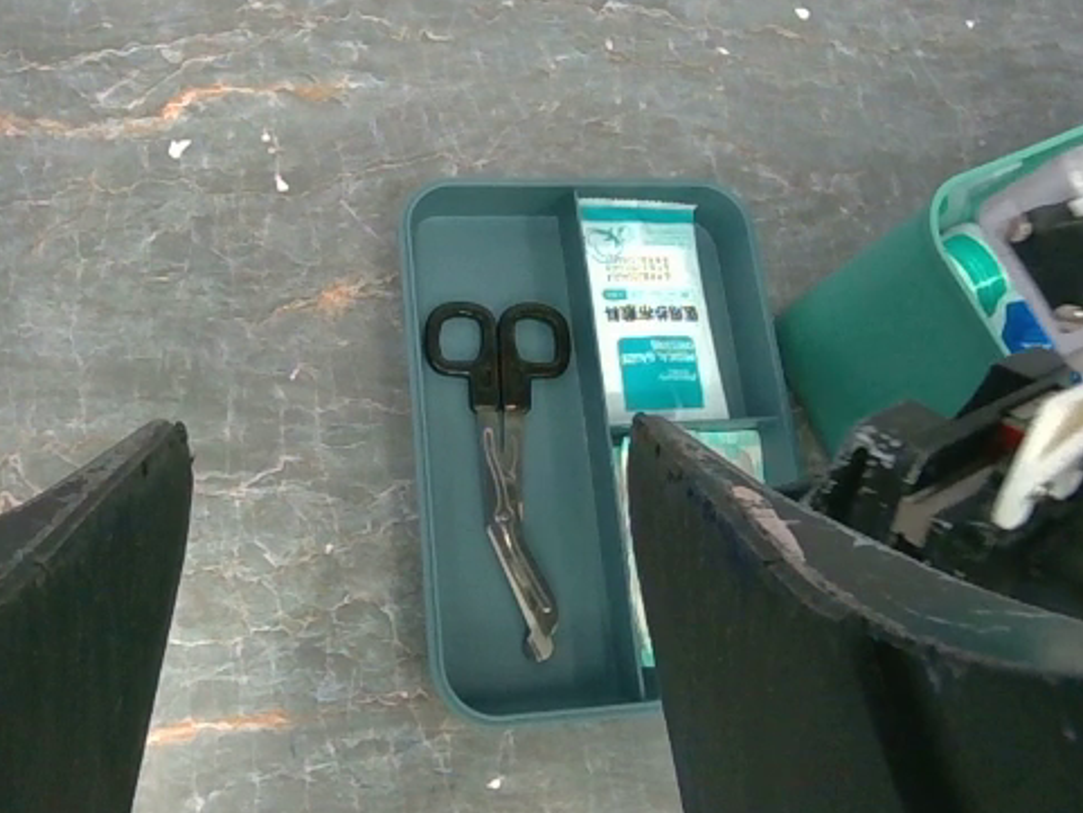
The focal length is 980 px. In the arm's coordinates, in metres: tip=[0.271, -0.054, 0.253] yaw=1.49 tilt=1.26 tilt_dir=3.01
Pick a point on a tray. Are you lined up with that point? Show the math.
Tray: at (491, 233)
Spot straight below the gripper: (311, 595)
Offset right in the image ≈ 0.075 m
Offset up in the image ≈ 0.156 m
Image right, in the arm's axes = (cos(yaw), sin(yaw)) = (cos(1.49), sin(1.49)) = (0.081, 0.997)
Image up, in the arm's axes = (-sin(yaw), cos(yaw)) = (-0.997, 0.081)
Move = offset right × image right + offset up × image up = 0.075 × (0.081, 0.997) + 0.156 × (-0.997, 0.081) = (-0.149, 0.087) m
Goal = tip + move = (0.271, -0.054) + (-0.149, 0.087) = (0.122, 0.033) m
Distance to move = √((-0.149)² + 0.087²) = 0.173 m
Lined up (within 0.02 m)? 0.173 ≥ 0.02, so no
